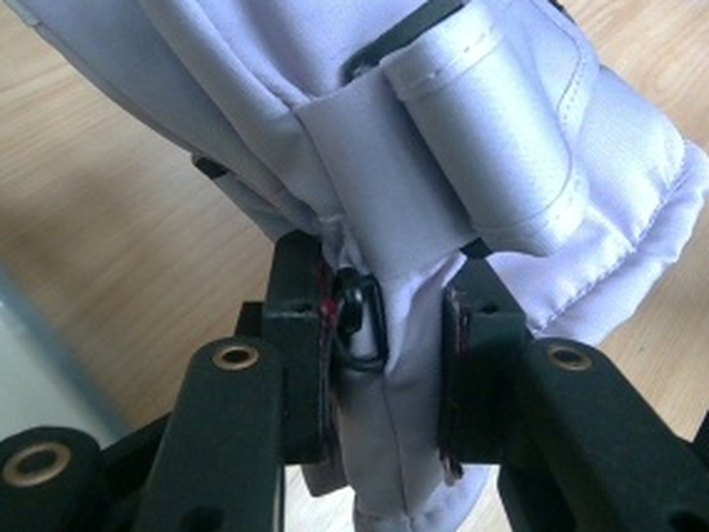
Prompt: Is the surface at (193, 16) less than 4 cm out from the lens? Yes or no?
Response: No.

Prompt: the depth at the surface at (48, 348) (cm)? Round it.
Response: Depth: 20 cm.

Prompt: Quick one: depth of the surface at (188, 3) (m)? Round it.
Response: I'd say 0.07 m.

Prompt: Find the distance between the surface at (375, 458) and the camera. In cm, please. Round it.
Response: The camera is 9 cm from the surface at (375, 458).

